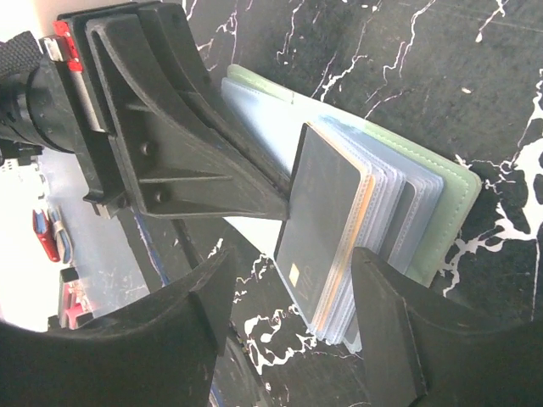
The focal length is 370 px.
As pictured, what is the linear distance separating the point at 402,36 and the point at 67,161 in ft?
2.151

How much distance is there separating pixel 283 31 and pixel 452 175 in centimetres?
12.0

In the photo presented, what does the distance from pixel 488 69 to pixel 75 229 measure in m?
0.758

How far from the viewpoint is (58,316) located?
959mm

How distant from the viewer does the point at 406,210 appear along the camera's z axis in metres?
0.135

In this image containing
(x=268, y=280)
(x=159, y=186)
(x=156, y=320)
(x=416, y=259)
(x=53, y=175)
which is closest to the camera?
(x=156, y=320)

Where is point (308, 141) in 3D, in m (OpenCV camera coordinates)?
(0.018, -0.029, 0.174)

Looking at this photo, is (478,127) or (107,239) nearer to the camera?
(478,127)

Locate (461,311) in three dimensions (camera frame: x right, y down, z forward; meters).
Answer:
(0.041, 0.023, 0.076)

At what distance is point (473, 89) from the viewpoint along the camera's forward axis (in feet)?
0.416

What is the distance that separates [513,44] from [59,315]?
1.073 metres

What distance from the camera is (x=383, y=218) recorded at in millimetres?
140

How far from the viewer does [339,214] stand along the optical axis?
153mm

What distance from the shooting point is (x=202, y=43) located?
26.0cm

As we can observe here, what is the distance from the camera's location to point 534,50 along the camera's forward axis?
11.0 cm

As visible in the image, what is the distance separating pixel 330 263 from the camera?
0.162 meters

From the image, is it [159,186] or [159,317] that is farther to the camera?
[159,186]

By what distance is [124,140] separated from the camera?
0.183 metres

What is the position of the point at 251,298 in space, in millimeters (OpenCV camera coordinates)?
(-14, 70, 272)

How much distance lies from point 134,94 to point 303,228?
10.3 centimetres

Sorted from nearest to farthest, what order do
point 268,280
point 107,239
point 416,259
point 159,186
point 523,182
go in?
1. point 523,182
2. point 416,259
3. point 159,186
4. point 268,280
5. point 107,239

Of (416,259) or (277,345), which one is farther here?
(277,345)
